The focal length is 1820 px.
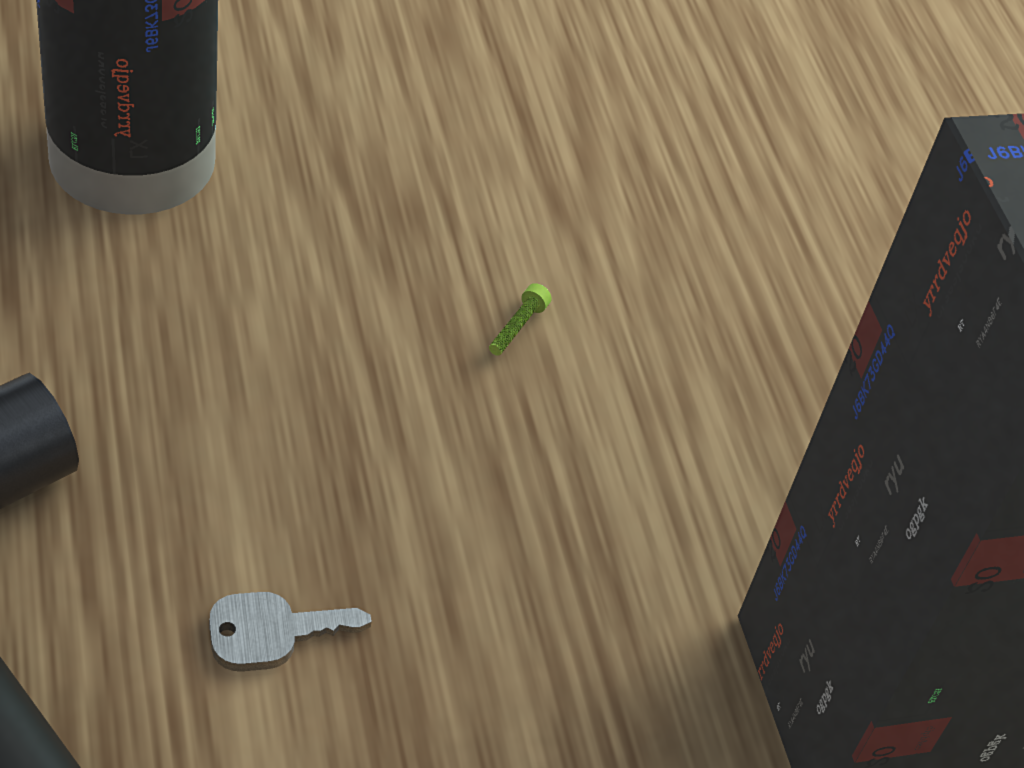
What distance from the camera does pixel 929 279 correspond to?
1.105ft

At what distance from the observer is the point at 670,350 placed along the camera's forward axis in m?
0.505

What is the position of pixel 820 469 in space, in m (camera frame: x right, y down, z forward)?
(0.066, 0.018, 0.392)

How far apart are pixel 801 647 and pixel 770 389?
0.107 m

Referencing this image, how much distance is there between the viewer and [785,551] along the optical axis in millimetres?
415

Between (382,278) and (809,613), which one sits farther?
(382,278)

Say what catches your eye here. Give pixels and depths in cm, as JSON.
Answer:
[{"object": "bolt", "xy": [531, 305], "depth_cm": 50.1}]

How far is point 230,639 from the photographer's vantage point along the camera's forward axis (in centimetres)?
42.2

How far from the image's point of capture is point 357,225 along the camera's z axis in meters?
0.520

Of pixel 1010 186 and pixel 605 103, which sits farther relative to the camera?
pixel 605 103

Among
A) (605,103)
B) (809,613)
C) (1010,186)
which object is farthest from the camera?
(605,103)

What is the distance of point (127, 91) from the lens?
0.476m

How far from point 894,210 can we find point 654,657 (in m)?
0.186

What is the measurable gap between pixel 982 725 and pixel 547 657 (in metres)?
0.103

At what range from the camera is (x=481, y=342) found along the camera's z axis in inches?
19.56

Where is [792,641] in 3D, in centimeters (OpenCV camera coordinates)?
(6.4, 5.9, 41.6)

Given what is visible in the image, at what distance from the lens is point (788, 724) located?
42.2 cm

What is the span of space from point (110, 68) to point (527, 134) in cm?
13.8
